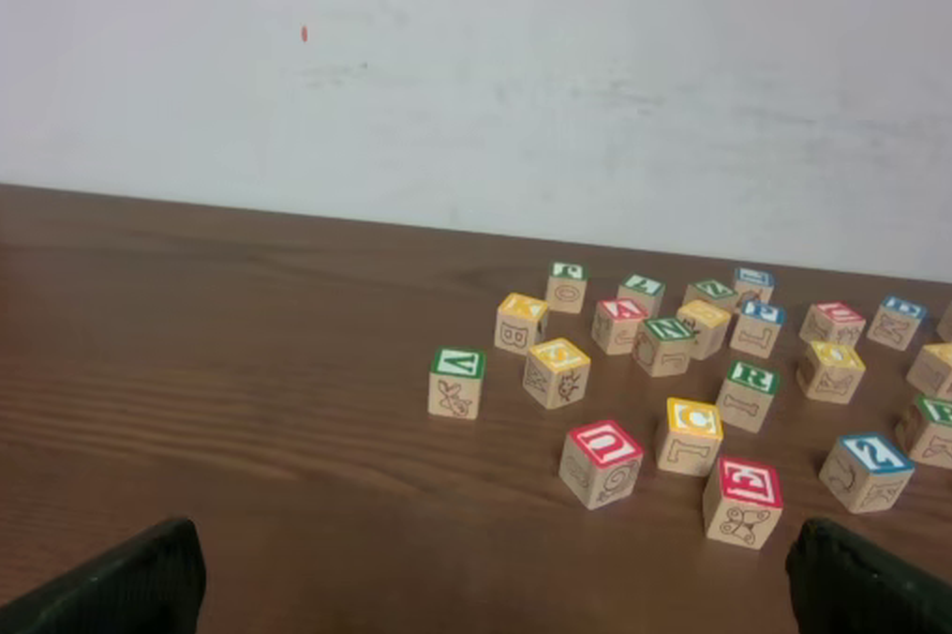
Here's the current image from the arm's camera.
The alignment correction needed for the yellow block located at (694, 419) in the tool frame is 11.3 centimetres right and 11.7 centimetres down.
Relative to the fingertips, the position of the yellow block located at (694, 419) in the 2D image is higher.
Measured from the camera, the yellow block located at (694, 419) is 33.9 centimetres away.
